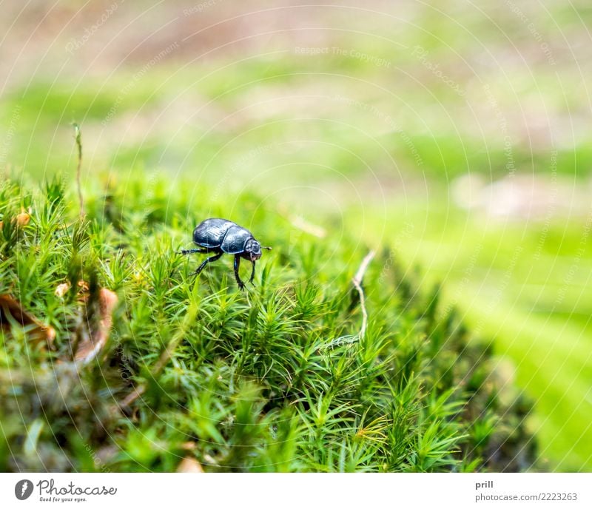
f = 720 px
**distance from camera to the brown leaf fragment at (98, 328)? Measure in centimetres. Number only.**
15.3

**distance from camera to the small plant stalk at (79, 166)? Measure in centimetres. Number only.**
17.8

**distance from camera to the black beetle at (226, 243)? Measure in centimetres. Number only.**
17.7

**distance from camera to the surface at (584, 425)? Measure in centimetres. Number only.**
22.0

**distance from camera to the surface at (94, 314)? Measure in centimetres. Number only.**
15.6

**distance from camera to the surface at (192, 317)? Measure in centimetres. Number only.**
15.5

